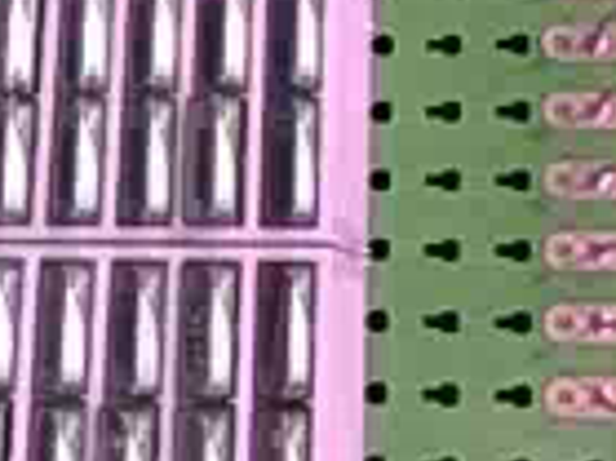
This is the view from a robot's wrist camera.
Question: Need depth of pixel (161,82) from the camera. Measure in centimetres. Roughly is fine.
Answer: 56 centimetres.

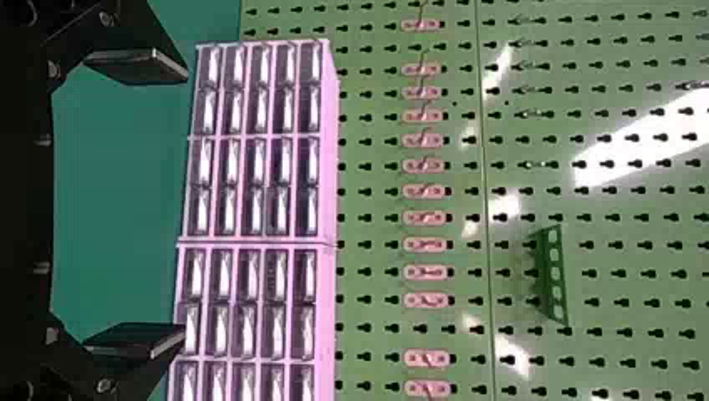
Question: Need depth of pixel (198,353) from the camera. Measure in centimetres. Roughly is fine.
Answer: 51 centimetres.

